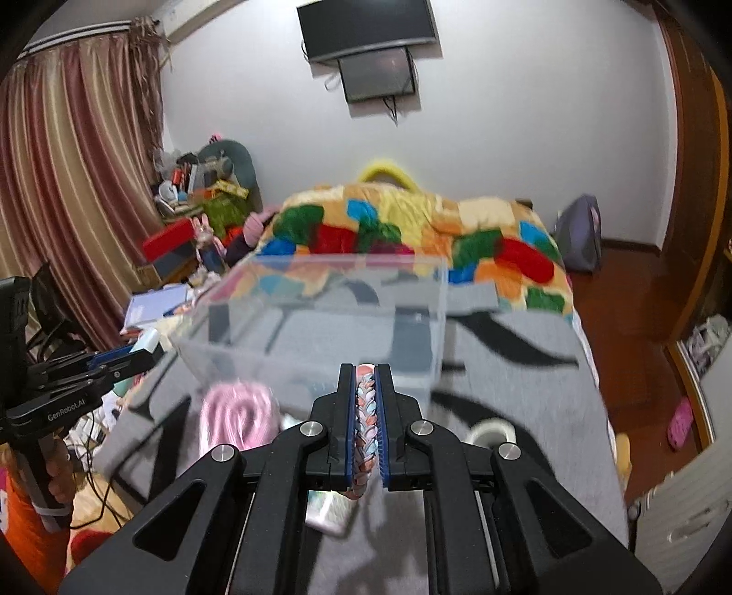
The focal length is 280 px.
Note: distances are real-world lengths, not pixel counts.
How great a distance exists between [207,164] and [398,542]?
2.087 metres

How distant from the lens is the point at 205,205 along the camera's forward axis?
1471 millimetres

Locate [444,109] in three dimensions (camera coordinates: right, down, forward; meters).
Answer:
(0.479, -1.087, 1.252)

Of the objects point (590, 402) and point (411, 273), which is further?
point (411, 273)

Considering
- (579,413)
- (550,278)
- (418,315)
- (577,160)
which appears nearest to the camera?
(579,413)

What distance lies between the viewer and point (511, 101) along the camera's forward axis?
1099 mm

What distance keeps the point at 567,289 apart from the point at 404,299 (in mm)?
448

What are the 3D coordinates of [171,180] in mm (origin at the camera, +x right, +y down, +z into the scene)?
(-1373, -903, 1589)

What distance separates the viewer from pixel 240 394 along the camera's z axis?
0.222m

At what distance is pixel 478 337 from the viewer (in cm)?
28.3

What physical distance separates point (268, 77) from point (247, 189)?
2.567 ft

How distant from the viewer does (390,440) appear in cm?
7.3

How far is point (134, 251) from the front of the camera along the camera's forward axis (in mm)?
1367

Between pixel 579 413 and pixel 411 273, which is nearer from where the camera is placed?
pixel 579 413

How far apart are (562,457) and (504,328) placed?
0.160 meters

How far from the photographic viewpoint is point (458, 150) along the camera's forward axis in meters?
1.392

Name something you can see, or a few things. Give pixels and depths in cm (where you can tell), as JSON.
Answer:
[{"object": "bagged pink rope", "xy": [238, 412]}, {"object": "patchwork quilt", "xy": [412, 229], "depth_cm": 82.9}]

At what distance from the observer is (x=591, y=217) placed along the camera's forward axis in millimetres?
1125
